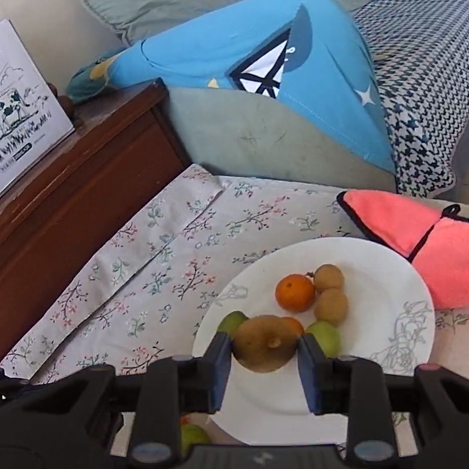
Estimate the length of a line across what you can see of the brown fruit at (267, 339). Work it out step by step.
Actual size: about 2.4 cm
Opposite edges: (242, 365), (285, 321)
Size in pixels = sqrt((285 - 242)^2 + (365 - 321)^2) = 62 px
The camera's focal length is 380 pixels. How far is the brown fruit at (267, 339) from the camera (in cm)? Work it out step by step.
Depth = focal length * actual size / size in pixels = 380 * 2.4 / 62 = 14.7 cm
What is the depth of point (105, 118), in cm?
44.3
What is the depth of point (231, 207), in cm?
50.3
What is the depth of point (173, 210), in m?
0.52
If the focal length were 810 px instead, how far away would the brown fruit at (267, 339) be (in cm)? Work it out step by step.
Depth = focal length * actual size / size in pixels = 810 * 2.4 / 62 = 31.4 cm
